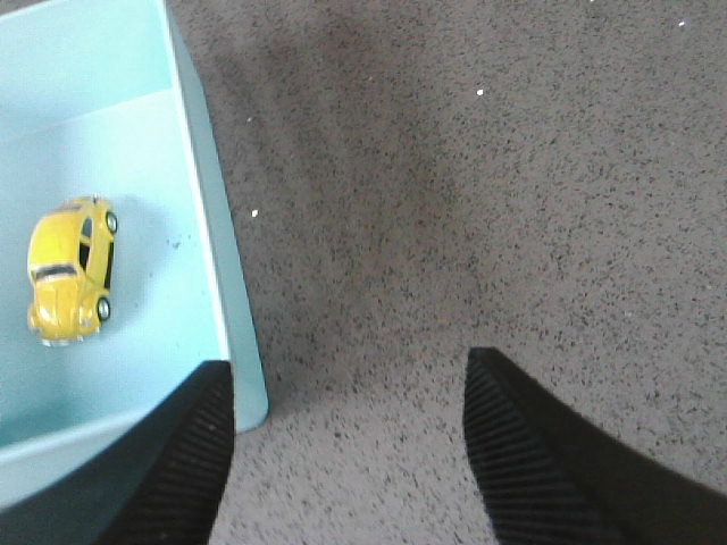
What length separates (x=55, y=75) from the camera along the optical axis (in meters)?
0.440

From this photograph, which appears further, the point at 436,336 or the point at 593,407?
the point at 436,336

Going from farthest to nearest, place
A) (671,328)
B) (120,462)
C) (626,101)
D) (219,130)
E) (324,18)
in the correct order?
(324,18) → (219,130) → (626,101) → (671,328) → (120,462)

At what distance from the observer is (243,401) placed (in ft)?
0.922

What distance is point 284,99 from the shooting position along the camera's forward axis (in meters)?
0.460

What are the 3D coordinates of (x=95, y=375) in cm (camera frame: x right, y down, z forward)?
(-17.3, 8.3, 36.3)

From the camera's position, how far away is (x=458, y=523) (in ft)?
0.978

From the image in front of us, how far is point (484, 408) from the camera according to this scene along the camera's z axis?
0.343 ft

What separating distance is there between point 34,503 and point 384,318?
11.59 inches

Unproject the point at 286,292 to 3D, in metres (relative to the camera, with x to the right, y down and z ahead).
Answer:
(-0.052, 0.030, 0.376)

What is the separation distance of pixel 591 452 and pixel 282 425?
281 mm

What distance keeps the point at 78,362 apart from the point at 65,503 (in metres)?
0.339

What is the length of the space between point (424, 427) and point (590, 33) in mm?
335

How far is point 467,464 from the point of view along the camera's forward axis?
0.312 metres

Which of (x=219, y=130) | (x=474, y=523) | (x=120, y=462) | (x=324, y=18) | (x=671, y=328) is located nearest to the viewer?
(x=120, y=462)

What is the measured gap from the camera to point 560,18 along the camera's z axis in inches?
18.08

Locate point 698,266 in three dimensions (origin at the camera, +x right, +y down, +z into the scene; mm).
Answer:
(207, 12, 348)

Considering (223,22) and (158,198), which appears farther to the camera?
(223,22)

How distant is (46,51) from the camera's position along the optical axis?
0.422 m

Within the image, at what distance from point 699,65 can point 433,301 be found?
10.91 inches

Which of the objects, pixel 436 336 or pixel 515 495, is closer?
pixel 515 495

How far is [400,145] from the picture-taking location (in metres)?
0.421

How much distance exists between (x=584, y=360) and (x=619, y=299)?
4.7cm
